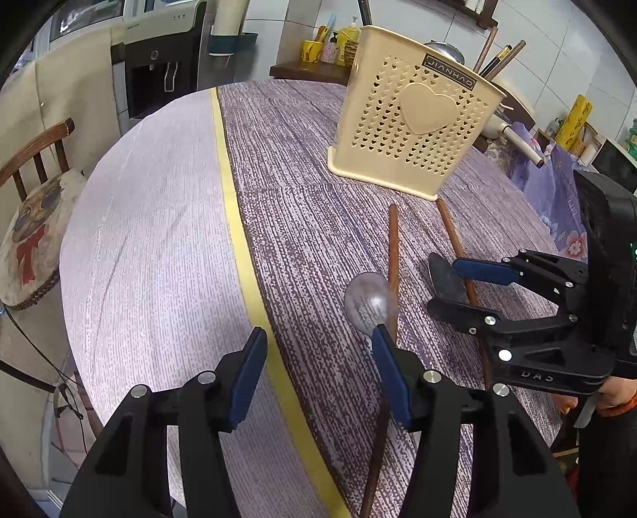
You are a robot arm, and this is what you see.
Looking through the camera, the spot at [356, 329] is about 14cm away.
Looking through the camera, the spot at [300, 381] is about 12cm away.
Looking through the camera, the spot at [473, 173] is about 36cm away.
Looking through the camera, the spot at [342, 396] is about 12cm away.
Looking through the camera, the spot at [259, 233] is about 17cm away.
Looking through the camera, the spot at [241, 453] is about 9cm away.
